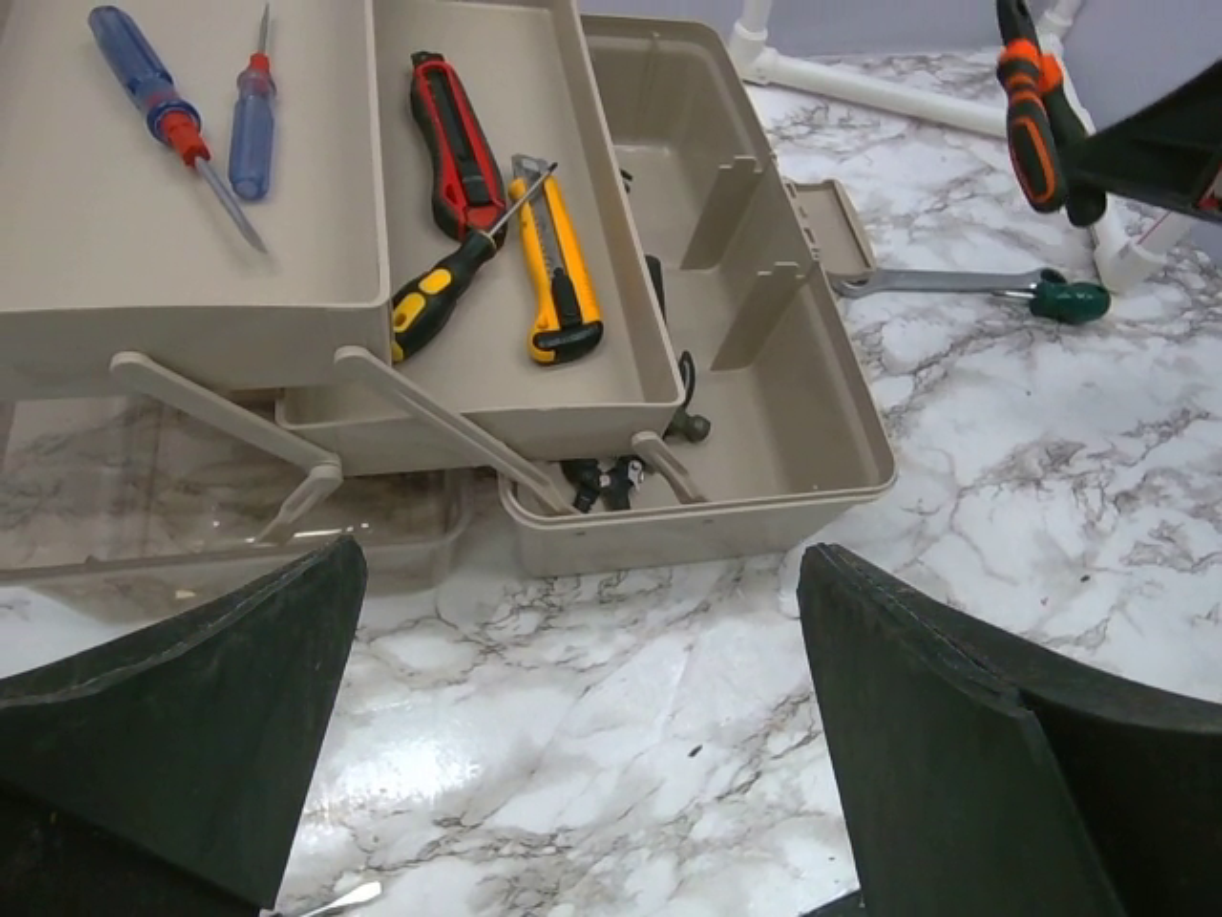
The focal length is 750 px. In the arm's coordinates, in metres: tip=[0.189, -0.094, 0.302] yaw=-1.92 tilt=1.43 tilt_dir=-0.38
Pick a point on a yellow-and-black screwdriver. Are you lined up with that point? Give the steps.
Yellow-and-black screwdriver: at (426, 300)
Spot straight below the gripper: (515, 787)
Gap right in the picture ~ -0.061 m
Gap up in the picture ~ 0.191 m
Picture right, in the arm's axes = (cos(yaw), sin(yaw)) = (cos(-1.92), sin(-1.92)) = (-0.342, -0.940)
Picture up, in the arm's axes = (-sin(yaw), cos(yaw)) = (0.940, -0.342)
Move = gap right * picture right + gap up * picture up = -0.061 * (-0.342, -0.940) + 0.191 * (0.940, -0.342) = (0.200, -0.008) m
Target = tip + move = (0.189, -0.094) + (0.200, -0.008) = (0.389, -0.102) m
Length of the move = sqrt(0.200**2 + (-0.008)**2) = 0.200 m
Lined up (within 0.02 m)? 0.200 >= 0.02, so no
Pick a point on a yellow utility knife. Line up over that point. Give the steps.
Yellow utility knife: at (566, 333)
Spot straight below the gripper: (515, 787)
Gap right in the picture ~ 0.006 m
Gap up in the picture ~ 0.187 m
Picture right, in the arm's axes = (cos(yaw), sin(yaw)) = (cos(-1.92), sin(-1.92)) = (-0.342, -0.940)
Picture up, in the arm's axes = (-sin(yaw), cos(yaw)) = (0.940, -0.342)
Move = gap right * picture right + gap up * picture up = 0.006 * (-0.342, -0.940) + 0.187 * (0.940, -0.342) = (0.174, -0.070) m
Target = tip + move = (0.189, -0.094) + (0.174, -0.070) = (0.363, -0.164) m
Length of the move = sqrt(0.174**2 + (-0.070)**2) = 0.188 m
Lined up to begin with (within 0.02 m)? 0.188 >= 0.02, so no
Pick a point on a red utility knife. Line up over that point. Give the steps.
Red utility knife: at (468, 186)
Spot straight below the gripper: (515, 787)
Gap right in the picture ~ -0.050 m
Gap up in the picture ~ 0.279 m
Picture right, in the arm's axes = (cos(yaw), sin(yaw)) = (cos(-1.92), sin(-1.92)) = (-0.342, -0.940)
Picture up, in the arm's axes = (-sin(yaw), cos(yaw)) = (0.940, -0.342)
Move = gap right * picture right + gap up * picture up = -0.050 * (-0.342, -0.940) + 0.279 * (0.940, -0.342) = (0.279, -0.048) m
Target = tip + move = (0.189, -0.094) + (0.279, -0.048) = (0.468, -0.142) m
Length of the move = sqrt(0.279**2 + (-0.048)**2) = 0.283 m
Lined up to begin with (within 0.02 m)? 0.283 >= 0.02, so no
